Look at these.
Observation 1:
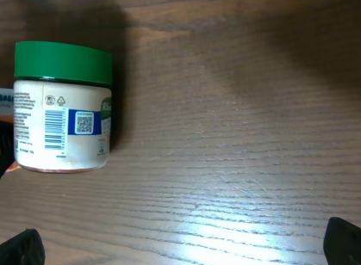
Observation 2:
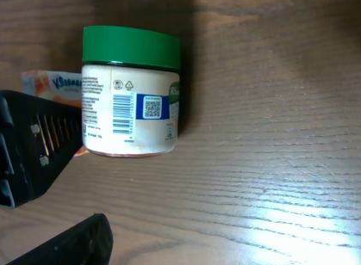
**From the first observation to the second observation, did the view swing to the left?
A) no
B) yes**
B

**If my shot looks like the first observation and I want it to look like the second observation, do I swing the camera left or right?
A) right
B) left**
B

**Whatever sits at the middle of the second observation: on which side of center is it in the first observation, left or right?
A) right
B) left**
B

